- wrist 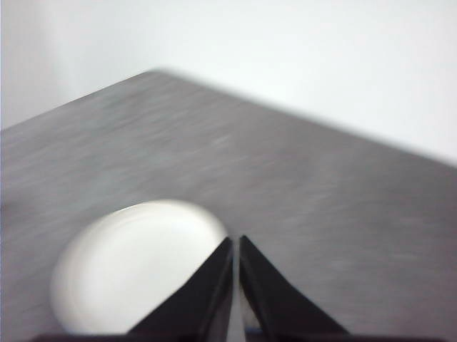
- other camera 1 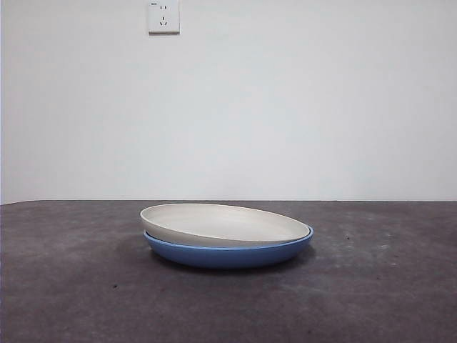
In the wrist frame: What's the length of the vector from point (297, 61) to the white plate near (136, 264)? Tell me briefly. My estimate is 53.0 centimeters.
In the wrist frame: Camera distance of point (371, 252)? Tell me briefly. 46.5 centimeters from the camera.
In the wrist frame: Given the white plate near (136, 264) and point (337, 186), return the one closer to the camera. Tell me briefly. The white plate near (136, 264) is the nearer one.
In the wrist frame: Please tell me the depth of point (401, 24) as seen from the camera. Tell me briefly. 55.9 centimeters, roughly.
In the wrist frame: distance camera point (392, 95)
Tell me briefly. Maybe 62.6 centimeters.
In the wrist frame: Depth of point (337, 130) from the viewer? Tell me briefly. About 72.1 centimeters.
